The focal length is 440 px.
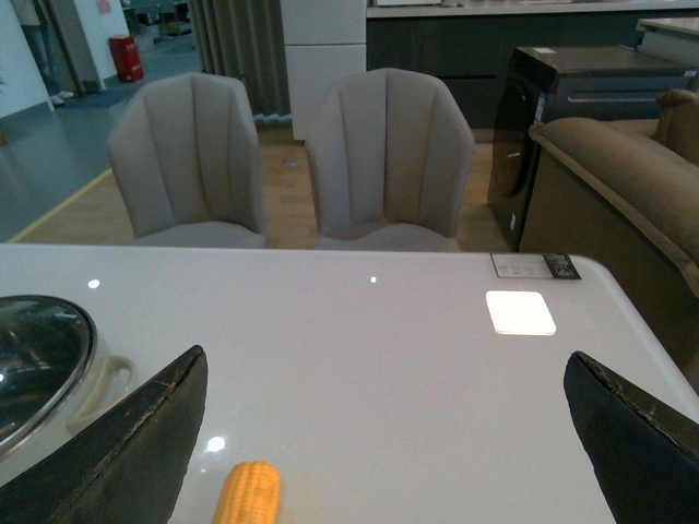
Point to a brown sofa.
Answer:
[623, 175]

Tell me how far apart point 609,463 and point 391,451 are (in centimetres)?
40.6

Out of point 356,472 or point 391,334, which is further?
point 391,334

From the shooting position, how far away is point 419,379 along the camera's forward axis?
21.52 inches

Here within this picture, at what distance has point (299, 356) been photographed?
23.03 inches

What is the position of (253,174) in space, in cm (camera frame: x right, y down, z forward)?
(-29.1, -28.3, 131.8)

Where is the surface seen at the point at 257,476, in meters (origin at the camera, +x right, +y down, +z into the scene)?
(-0.080, 0.181, 0.374)

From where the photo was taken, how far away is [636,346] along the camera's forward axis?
1.959 ft

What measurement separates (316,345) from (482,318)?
24.9cm

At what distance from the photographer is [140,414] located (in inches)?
2.97

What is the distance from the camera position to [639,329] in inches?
24.65

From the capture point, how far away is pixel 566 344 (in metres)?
0.600

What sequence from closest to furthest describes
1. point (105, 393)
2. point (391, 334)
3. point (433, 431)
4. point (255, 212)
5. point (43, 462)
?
point (43, 462)
point (105, 393)
point (433, 431)
point (391, 334)
point (255, 212)

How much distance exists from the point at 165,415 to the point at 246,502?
32.3cm

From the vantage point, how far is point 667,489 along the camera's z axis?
0.072 metres

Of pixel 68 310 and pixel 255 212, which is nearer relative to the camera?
pixel 68 310

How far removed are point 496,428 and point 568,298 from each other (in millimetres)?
298

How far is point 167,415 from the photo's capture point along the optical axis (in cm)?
8.0
